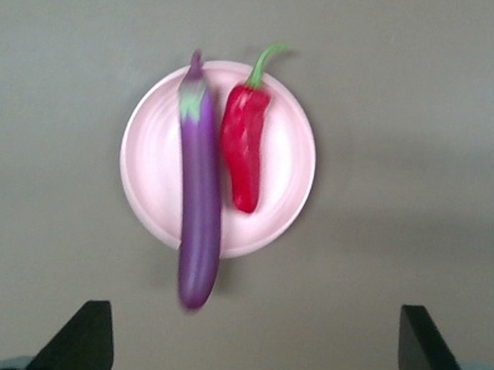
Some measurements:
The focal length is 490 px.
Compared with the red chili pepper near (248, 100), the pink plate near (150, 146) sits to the left in the photo.
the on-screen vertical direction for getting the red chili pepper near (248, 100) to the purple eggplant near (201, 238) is down
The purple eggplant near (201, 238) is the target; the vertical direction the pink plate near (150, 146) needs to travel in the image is down.
